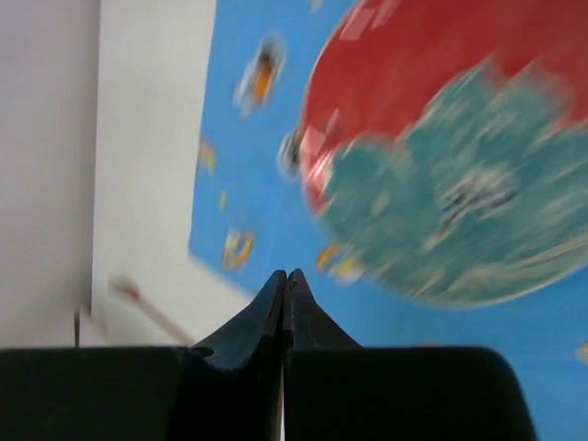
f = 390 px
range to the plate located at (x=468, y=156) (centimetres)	24.4
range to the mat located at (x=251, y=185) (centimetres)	37.9
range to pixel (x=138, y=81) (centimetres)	49.6
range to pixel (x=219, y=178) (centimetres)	41.1
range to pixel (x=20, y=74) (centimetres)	54.1
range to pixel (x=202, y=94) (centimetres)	41.5
